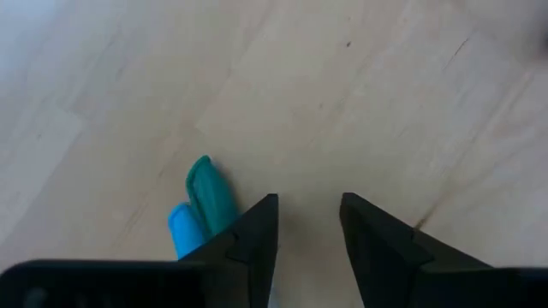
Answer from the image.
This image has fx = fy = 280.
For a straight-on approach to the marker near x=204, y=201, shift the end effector 0.039 m left and 0.002 m up.
